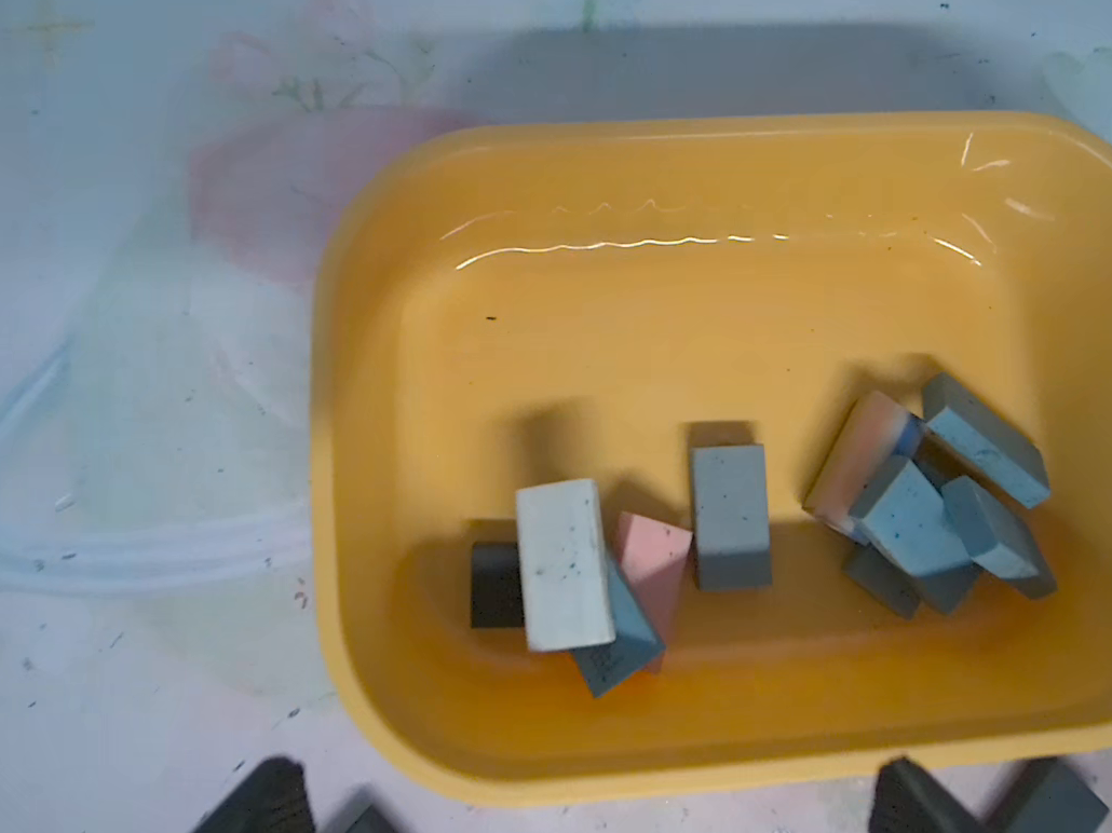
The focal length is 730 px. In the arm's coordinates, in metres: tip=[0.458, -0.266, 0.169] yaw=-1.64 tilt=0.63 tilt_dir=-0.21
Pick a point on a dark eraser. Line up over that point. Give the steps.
Dark eraser: pixel (498, 579)
Going straight down, the gripper lands at: (560, 591)
Offset right in the picture ≈ -0.019 m
Offset up in the picture ≈ 0.000 m
Picture right, in the arm's axes = (cos(yaw), sin(yaw)) = (cos(-1.64), sin(-1.64)) = (-0.069, -0.998)
Picture up, in the arm's axes = (-sin(yaw), cos(yaw)) = (0.998, -0.069)
Move = offset right × picture right + offset up × picture up = -0.019 × (-0.069, -0.998) + 0.000 × (0.998, -0.069) = (0.001, 0.019) m
Target = tip + move = (0.458, -0.266) + (0.001, 0.019) = (0.459, -0.247) m
Length of the move = √(0.001² + 0.019²) = 0.019 m
Lined up before moving (within 0.02 m)? 0.019 < 0.02, so yes
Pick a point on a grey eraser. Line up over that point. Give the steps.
Grey eraser: pixel (728, 472)
Going straight down, the gripper lands at: (560, 591)
Offset right in the picture ≈ 0.056 m
Offset up in the picture ≈ 0.031 m
Picture right, in the arm's axes = (cos(yaw), sin(yaw)) = (cos(-1.64), sin(-1.64)) = (-0.069, -0.998)
Picture up, in the arm's axes = (-sin(yaw), cos(yaw)) = (0.998, -0.069)
Move = offset right × picture right + offset up × picture up = 0.056 × (-0.069, -0.998) + 0.031 × (0.998, -0.069) = (0.027, -0.058) m
Target = tip + move = (0.458, -0.266) + (0.027, -0.058) = (0.485, -0.324) m
Length of the move = √(0.027² + (-0.058)²) = 0.064 m
Lined up before moving (within 0.02 m)? 0.064 ≥ 0.02, so no
